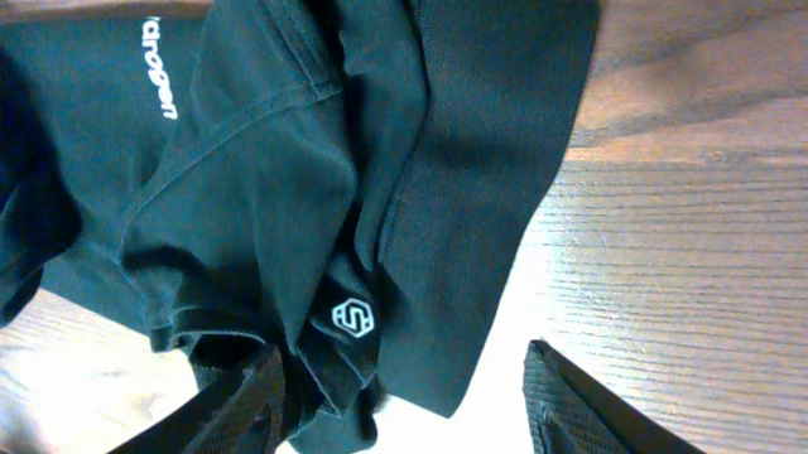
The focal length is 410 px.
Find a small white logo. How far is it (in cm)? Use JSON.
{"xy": [351, 314], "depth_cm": 18.3}
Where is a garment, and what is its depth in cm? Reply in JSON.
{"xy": [307, 213], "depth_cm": 18.3}
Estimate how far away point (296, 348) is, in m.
0.176
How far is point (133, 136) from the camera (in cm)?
22.8
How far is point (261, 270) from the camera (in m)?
0.193
